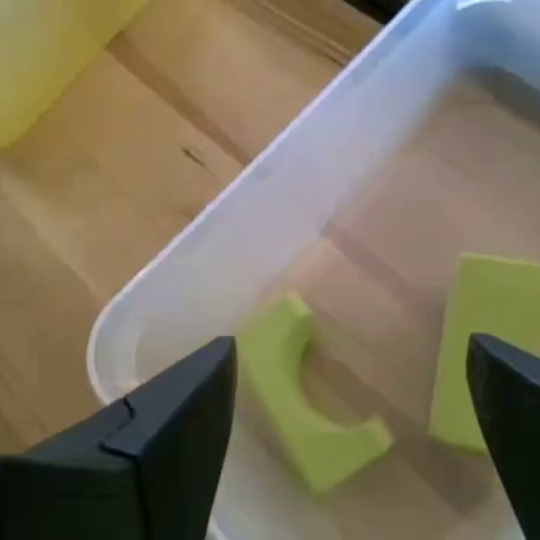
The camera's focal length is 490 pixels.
Is the yellow-green block seen at 500,294 found on the right side of the jaws from the camera's view? (Y/N) -> Y
From the fingertips, how far forward (along the gripper axis) is the yellow-green block seen at 500,294? -> Roughly 52mm ahead of the tips.
